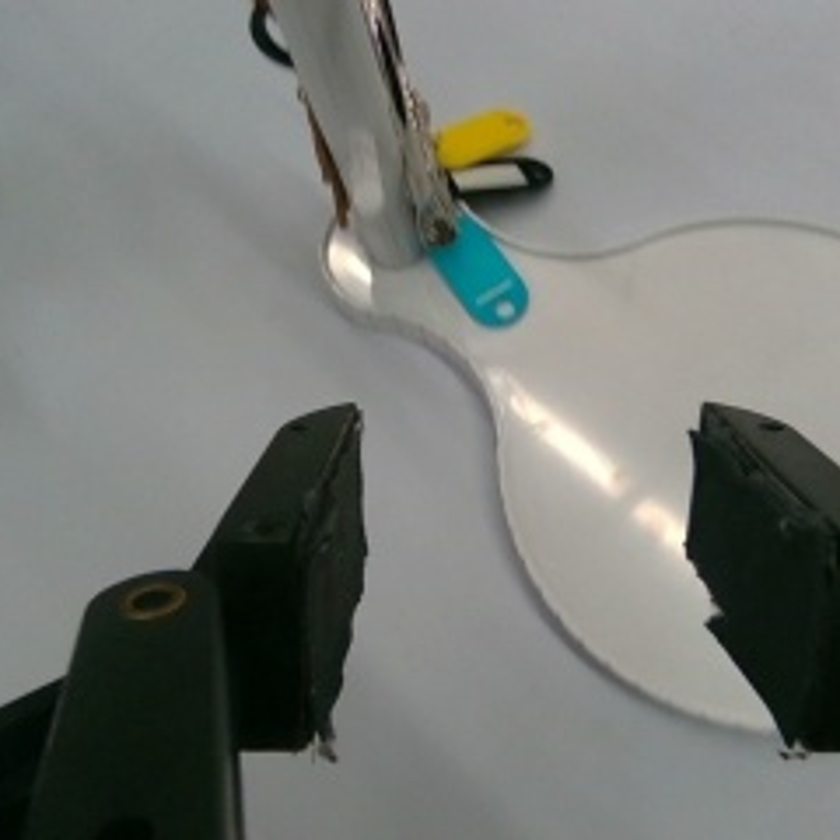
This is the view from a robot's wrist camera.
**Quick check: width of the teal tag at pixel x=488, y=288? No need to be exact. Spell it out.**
two centimetres

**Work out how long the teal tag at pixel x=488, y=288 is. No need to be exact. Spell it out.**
four centimetres

